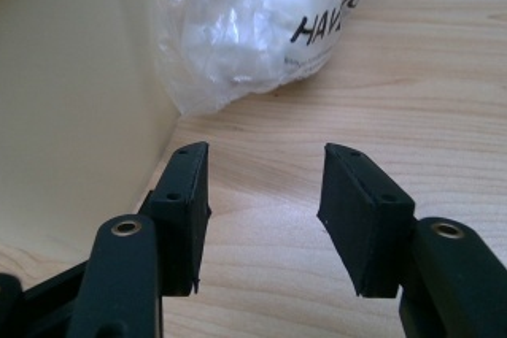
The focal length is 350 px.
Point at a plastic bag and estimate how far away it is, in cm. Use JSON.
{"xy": [250, 11], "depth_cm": 16.0}
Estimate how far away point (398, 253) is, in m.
0.073
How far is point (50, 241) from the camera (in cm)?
15.8
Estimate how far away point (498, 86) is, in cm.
18.9
